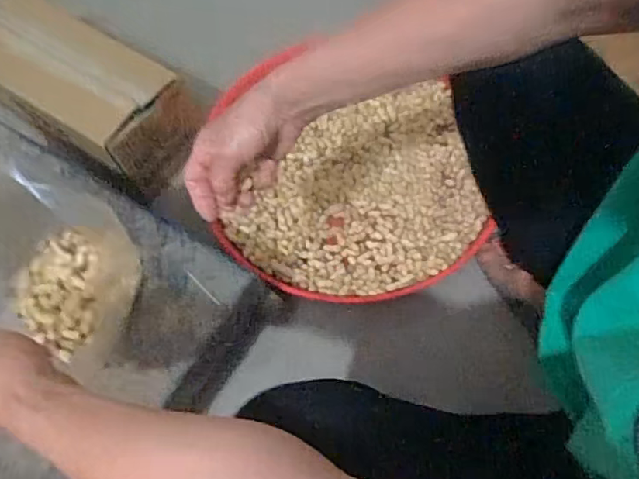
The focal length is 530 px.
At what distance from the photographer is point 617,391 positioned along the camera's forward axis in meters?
0.230

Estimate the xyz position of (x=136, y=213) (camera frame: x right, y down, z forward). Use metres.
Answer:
(-0.230, -0.034, 0.694)

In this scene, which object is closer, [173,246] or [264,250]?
[173,246]

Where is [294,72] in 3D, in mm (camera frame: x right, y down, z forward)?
(-19, -132, 416)

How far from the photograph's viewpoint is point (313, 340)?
2.641 ft

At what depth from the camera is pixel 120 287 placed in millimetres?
648

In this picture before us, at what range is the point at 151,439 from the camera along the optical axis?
276 mm

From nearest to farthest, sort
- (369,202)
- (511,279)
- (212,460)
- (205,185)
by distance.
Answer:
(212,460)
(205,185)
(511,279)
(369,202)

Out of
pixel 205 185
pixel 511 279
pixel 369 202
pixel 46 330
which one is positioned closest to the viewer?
pixel 205 185

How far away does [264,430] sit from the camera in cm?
28.6

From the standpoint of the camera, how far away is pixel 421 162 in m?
0.890

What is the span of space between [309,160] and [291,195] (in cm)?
7.5

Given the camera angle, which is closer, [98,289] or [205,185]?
[205,185]

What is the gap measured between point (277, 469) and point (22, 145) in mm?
707

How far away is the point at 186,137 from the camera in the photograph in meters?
0.890

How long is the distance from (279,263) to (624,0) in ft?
1.966

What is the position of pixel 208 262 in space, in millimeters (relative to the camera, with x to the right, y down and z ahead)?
(-135, 28, 668)

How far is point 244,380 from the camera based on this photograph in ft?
2.514

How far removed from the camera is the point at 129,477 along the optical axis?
26.7 cm

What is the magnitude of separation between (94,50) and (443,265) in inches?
25.29

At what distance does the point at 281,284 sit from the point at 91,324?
26.4 centimetres

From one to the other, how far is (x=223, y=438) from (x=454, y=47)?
0.304 metres

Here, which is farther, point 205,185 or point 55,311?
point 55,311
